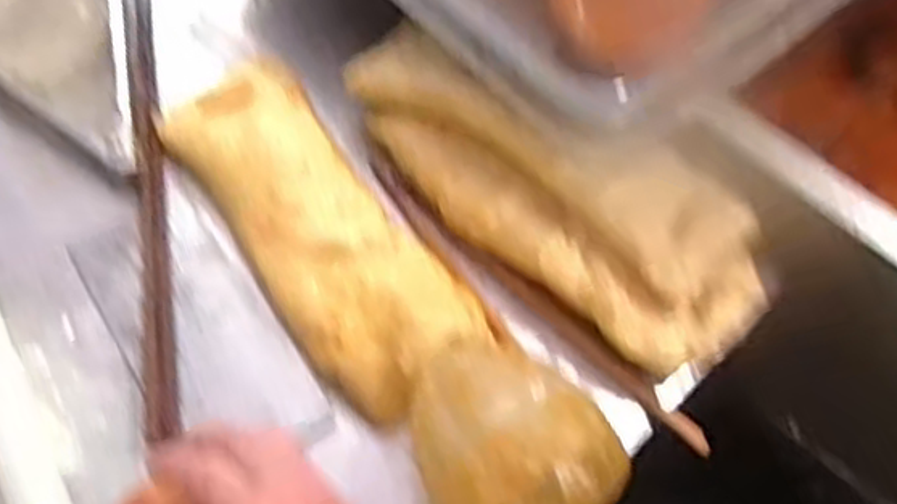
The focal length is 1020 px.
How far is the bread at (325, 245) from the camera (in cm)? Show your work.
Edges: (161, 115), (409, 411)
Real size ≈ 22.8 cm
Size in pixels = sqrt((409 - 161)^2 + (411 - 115)^2) = 386 px
Depth = focal length * real size / size in pixels = 1020 * 22.8 / 386 = 60.2 cm
